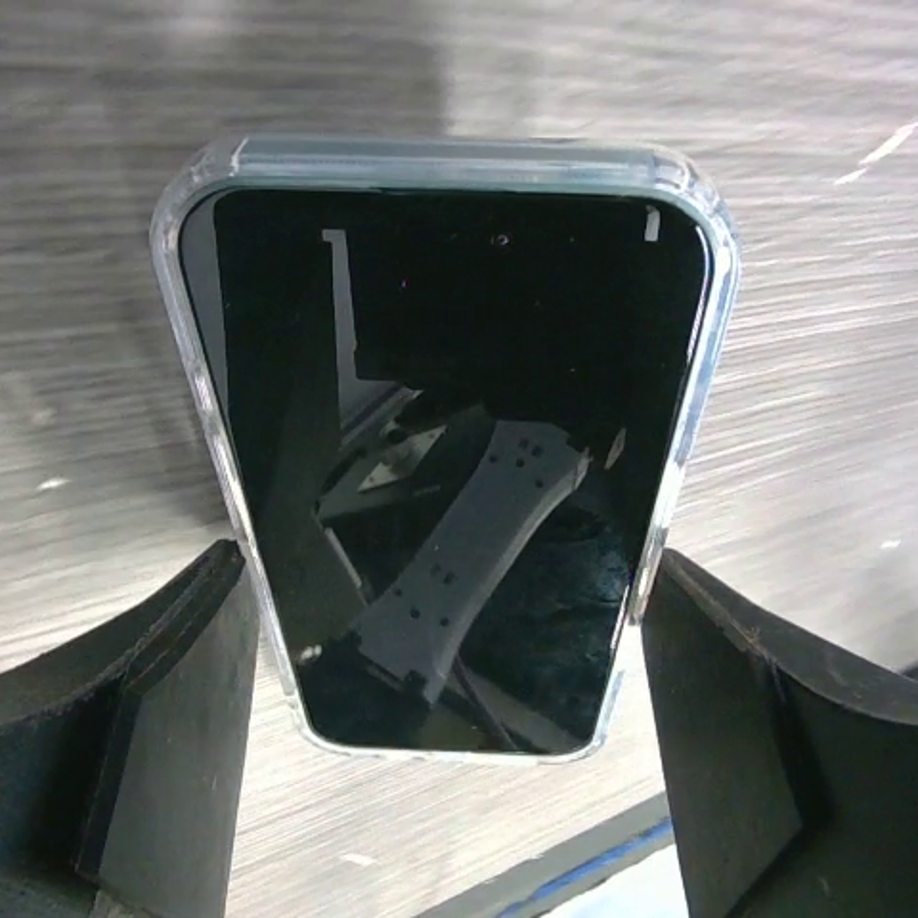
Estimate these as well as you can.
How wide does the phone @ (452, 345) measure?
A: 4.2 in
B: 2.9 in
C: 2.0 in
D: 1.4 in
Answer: B: 2.9 in
